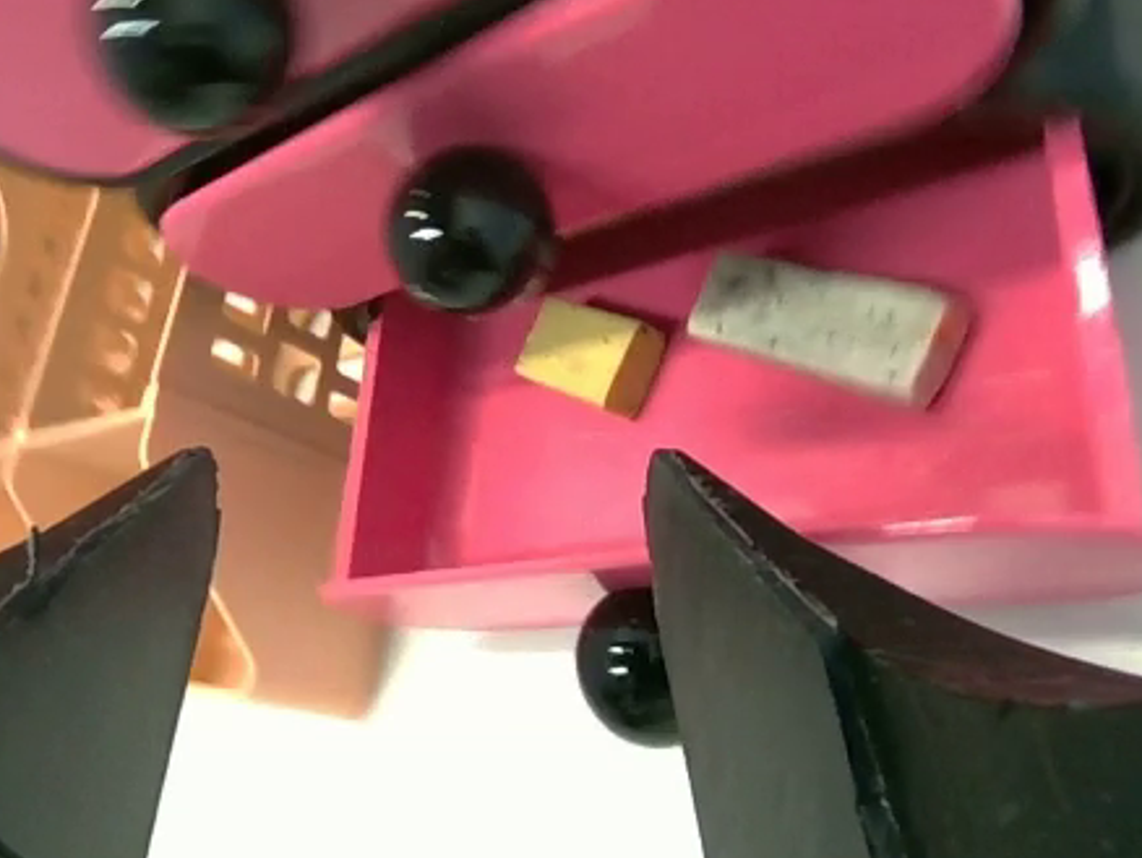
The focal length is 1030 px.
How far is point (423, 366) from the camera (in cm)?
27.3
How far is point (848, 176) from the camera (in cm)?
21.2
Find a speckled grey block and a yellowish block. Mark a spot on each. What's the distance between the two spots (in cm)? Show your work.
Speckled grey block: pixel (830, 327), depth ≈ 20.4 cm
Yellowish block: pixel (587, 355), depth ≈ 24.1 cm
Gap in the image plane ≈ 4.4 cm
Depth gap = 24.1 − 20.4 = 3.7 cm
Distance = √(gap in the image plane² + depth gap²) = √(4.4² + 3.7²) = 5.7 cm
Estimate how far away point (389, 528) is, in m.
0.255
